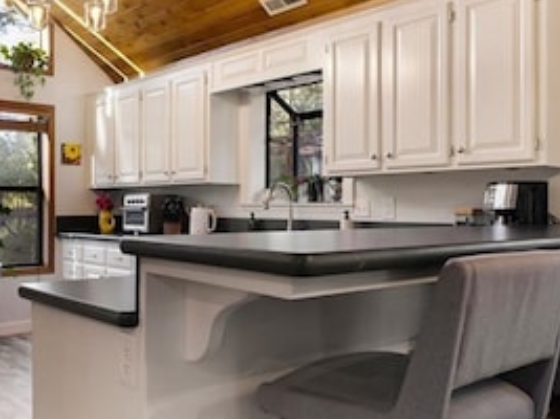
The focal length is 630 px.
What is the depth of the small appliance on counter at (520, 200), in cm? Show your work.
Endpoints: (483, 203), (549, 203)
Actual span ≈ 30.4 cm
Apparent span = 549 - 483 = 66 px
Depth = focal length · actual span / apparent span = 630 · 30.4 / 66 = 290.2 cm
